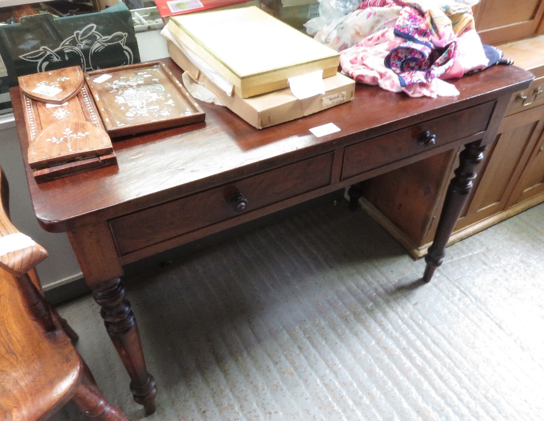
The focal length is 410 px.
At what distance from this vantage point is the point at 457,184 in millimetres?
1219

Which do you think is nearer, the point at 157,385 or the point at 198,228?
the point at 198,228

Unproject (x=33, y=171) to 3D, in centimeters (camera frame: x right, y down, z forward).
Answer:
(-40, -7, 69)

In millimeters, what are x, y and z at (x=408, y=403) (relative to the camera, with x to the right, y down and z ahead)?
(386, 547, 1170)

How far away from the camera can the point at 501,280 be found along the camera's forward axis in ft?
5.00

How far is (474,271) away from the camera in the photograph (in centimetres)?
156

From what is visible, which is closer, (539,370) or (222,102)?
(222,102)

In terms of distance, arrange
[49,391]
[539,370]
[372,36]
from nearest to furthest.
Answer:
[49,391] < [372,36] < [539,370]

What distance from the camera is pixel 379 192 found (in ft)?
5.64

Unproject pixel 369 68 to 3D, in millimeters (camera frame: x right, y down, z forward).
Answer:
(237, -344, 1003)

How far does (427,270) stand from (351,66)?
0.81 metres

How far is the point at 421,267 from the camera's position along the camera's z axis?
1573 mm

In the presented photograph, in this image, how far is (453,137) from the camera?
1040mm

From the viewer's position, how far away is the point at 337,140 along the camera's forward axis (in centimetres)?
81

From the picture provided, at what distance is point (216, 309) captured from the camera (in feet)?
4.68

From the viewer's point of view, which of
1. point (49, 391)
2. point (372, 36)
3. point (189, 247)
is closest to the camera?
point (49, 391)

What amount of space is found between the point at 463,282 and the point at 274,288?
0.70 m

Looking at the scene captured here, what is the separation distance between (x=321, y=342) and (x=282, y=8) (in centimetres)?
103

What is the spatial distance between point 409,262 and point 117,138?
47.2 inches

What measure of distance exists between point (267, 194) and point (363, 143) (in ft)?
0.80

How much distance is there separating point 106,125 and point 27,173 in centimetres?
17

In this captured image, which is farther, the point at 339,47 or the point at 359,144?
the point at 339,47

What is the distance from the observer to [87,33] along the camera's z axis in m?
1.04
